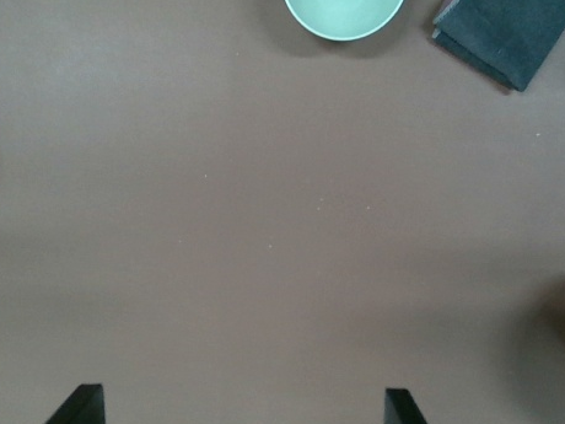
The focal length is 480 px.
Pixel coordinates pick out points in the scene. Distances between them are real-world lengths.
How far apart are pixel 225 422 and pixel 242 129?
0.358 meters

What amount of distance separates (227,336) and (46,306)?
22.3cm

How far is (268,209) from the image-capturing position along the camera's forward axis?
0.537 metres

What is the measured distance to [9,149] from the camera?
536mm

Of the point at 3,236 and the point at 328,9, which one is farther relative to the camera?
the point at 3,236

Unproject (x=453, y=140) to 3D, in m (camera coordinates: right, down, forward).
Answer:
(0.186, -0.077, 0.517)

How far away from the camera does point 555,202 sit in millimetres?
524

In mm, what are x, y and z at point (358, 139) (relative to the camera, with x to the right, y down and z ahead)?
(82, -79, 521)

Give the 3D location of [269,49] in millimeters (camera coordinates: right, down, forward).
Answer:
(-14, -172, 509)

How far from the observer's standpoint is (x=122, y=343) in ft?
1.870

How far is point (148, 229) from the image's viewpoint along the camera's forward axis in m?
0.546

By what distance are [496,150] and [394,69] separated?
0.142 m

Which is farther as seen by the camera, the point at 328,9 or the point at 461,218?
the point at 461,218

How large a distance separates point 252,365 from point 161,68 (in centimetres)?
35.8

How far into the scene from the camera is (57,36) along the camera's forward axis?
1.688 ft

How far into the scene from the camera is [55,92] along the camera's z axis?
52.4 cm

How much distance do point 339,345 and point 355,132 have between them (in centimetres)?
24.9

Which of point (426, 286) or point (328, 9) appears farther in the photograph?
point (426, 286)

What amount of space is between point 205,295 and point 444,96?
0.346 m

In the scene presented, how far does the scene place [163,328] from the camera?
56.5 cm

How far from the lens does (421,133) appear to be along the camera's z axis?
51.7 centimetres
